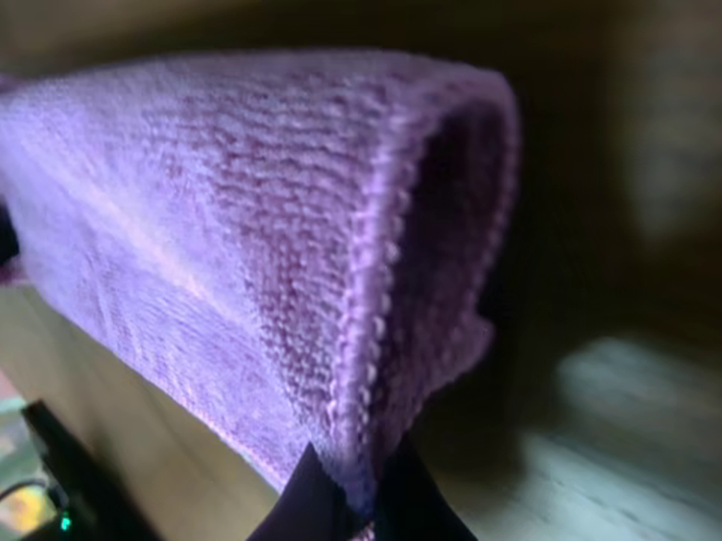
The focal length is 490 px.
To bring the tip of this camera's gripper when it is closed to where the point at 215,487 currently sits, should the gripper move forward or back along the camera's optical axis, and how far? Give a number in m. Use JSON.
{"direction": "forward", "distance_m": 0.124}

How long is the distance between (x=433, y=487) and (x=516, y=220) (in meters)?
0.040

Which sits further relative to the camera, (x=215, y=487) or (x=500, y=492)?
(x=215, y=487)

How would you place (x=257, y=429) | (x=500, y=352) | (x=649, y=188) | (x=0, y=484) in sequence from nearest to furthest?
(x=649, y=188) < (x=500, y=352) < (x=257, y=429) < (x=0, y=484)

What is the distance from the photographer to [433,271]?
0.072 m

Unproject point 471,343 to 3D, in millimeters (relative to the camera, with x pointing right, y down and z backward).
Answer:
(18, 12, -82)

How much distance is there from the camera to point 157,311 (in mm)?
146

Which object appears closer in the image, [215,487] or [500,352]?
[500,352]

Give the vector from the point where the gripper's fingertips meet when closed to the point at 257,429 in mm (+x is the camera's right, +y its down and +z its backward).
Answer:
(-25, 7, -31)

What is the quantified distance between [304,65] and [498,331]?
0.055 metres

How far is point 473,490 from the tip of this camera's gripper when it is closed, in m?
0.030

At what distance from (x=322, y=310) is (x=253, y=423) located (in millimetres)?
67

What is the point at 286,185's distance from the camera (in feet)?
0.247

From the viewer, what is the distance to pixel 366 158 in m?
0.065

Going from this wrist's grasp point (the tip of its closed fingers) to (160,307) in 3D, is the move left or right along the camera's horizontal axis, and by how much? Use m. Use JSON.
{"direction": "left", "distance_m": 0.058}

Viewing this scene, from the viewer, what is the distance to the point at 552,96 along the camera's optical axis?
0.214ft

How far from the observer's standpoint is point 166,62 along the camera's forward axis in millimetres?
109

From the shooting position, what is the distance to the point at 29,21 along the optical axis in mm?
181

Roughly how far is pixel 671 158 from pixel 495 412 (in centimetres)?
5.3

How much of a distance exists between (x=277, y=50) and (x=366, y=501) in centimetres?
8.4

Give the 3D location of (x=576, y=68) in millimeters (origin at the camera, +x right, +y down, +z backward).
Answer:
(28, -26, -62)

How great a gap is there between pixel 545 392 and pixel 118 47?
0.145 m

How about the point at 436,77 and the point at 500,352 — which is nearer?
the point at 436,77

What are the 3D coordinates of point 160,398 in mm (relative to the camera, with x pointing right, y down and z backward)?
(-95, 61, -230)

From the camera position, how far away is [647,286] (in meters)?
0.066

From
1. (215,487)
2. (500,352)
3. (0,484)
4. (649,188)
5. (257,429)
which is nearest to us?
(649,188)

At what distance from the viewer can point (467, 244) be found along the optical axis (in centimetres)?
7.4
